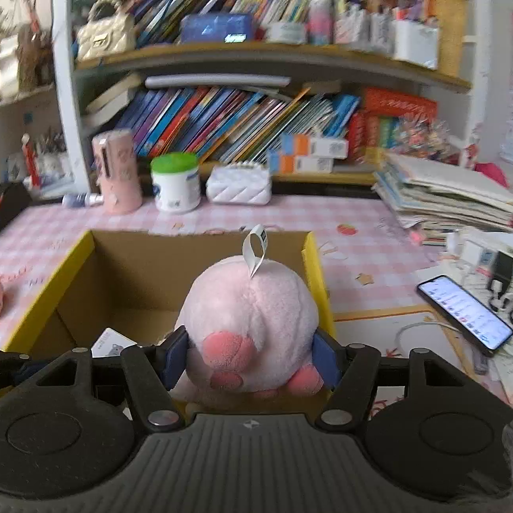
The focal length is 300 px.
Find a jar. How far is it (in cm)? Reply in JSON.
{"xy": [176, 183], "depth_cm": 52.8}
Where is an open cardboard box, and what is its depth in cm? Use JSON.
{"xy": [117, 276], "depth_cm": 32.6}
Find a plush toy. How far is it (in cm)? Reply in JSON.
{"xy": [251, 315], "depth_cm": 11.7}
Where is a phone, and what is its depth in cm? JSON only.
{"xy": [465, 311], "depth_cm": 32.5}
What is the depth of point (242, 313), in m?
0.116
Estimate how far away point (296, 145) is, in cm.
61.1
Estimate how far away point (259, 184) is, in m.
0.556
